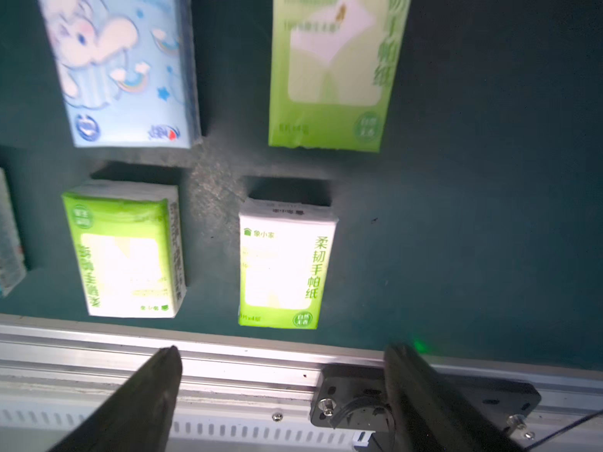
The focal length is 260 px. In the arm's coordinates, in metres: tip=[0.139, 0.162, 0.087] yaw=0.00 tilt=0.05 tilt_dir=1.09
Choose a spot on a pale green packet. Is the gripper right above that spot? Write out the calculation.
Pale green packet: at (286, 233)
Spot straight below the gripper: (277, 270)
Error right in the picture ≈ 0.006 m
Error up in the picture ≈ 0.022 m
Picture right, in the arm's axes = (cos(yaw), sin(yaw)) = (cos(0.00), sin(0.00)) = (1.000, 0.000)
Picture up, in the arm's axes = (-sin(yaw), cos(yaw)) = (0.000, 1.000)
Move = error right × picture right + error up × picture up = 0.006 × (1.000, 0.000) + 0.022 × (0.000, 1.000) = (0.006, 0.022) m
Target = tip + move = (0.139, 0.162) + (0.006, 0.022) = (0.145, 0.184) m
Distance to move = √(0.006² + 0.022²) = 0.023 m
Lined up (within 0.02 m)? 0.023 ≥ 0.02, so no
